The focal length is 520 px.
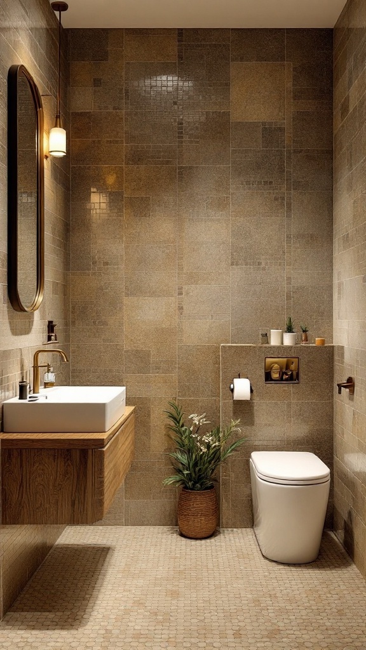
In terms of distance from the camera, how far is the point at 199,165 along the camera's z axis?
10.2 feet

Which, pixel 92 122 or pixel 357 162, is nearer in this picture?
pixel 357 162

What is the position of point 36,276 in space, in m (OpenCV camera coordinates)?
(-0.70, -0.23, 2.50)

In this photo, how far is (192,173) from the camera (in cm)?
312

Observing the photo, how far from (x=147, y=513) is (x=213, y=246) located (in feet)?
5.41

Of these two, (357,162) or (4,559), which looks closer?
(4,559)

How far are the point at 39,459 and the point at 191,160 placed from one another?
1.97 metres

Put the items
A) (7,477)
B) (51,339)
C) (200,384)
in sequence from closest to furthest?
(7,477) → (51,339) → (200,384)

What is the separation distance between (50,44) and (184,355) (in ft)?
6.13

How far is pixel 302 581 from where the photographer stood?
8.00ft

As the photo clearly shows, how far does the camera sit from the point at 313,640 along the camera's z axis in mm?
1982

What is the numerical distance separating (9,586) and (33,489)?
512mm

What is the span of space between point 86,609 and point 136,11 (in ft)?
10.1

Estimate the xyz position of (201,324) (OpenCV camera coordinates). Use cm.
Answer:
(11, 0, 312)

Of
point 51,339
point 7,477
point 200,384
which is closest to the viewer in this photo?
point 7,477

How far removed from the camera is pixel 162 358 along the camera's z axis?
10.3ft

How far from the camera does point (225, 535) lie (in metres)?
2.96

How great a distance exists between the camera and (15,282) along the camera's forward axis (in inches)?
85.5

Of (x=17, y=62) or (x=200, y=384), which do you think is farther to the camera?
(x=200, y=384)

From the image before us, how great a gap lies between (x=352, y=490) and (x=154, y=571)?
3.54 ft

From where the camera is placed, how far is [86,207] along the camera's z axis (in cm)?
315

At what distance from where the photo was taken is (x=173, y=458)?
312 cm

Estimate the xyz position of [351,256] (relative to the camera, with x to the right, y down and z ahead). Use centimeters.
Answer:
(89, -36, 273)
